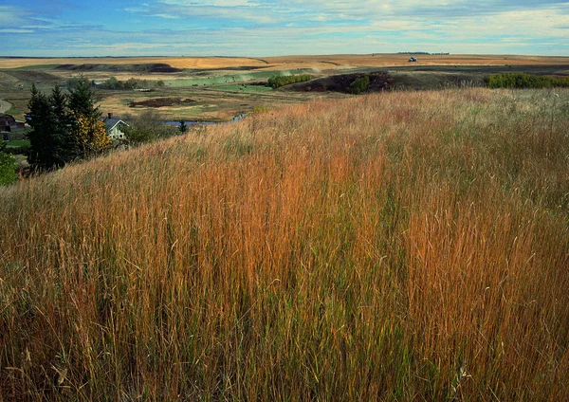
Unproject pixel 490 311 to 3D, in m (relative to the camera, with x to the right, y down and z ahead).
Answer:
(1.01, 0.54, 1.84)

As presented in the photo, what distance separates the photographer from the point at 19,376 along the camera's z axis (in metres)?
1.83

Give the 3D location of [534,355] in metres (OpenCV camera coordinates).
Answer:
(1.17, 0.72, 1.75)

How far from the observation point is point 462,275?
7.23ft

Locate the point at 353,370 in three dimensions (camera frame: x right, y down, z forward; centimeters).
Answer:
(30, 73, 162)

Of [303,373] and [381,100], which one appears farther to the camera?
[381,100]

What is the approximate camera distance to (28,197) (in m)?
4.24

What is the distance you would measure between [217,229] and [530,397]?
207cm

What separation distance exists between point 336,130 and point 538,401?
6.69m

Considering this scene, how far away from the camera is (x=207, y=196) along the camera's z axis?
11.4 ft

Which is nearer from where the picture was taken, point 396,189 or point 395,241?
point 395,241

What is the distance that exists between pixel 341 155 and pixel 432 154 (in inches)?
47.7

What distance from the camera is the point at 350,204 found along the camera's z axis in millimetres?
3467

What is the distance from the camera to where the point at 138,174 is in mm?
4383

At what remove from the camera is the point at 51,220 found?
120 inches

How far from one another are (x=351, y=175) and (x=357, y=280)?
2.22 metres

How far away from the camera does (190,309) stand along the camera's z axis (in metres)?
2.07

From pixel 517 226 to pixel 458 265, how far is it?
1179 mm

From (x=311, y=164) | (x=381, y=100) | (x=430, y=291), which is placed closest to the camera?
(x=430, y=291)

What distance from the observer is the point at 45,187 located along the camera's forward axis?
4668mm

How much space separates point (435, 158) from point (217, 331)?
4170mm

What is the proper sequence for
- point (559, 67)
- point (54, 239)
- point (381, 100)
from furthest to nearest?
1. point (559, 67)
2. point (381, 100)
3. point (54, 239)

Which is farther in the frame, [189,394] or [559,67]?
[559,67]
